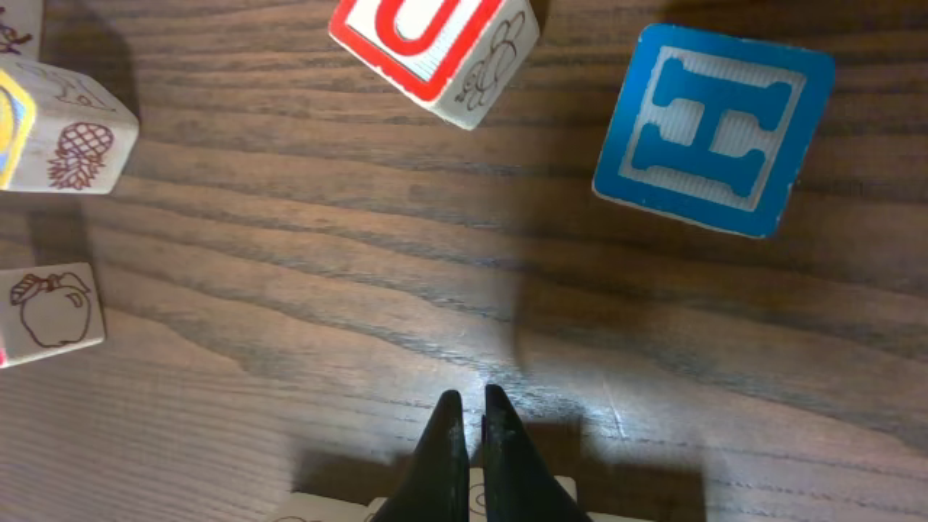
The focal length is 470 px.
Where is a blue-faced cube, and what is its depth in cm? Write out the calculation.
Pixel: (722, 96)
Edges: (619, 99), (805, 151)
Apparent span = √((805 − 619)² + (151 − 99)²) = 193 px
Real span ≈ 3.0 cm
Depth = focal length × real span / apparent span = 470 × 3.0 / 193 = 7.3 cm
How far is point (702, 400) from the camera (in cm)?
11.0
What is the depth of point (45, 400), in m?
0.180
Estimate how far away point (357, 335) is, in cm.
13.6
